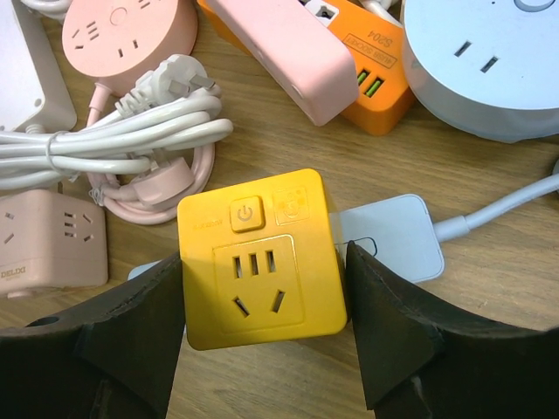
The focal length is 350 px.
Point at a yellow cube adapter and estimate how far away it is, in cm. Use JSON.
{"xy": [263, 277], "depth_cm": 11.7}
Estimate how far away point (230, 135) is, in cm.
22.1
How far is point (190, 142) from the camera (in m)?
0.20
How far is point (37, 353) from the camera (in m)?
0.06
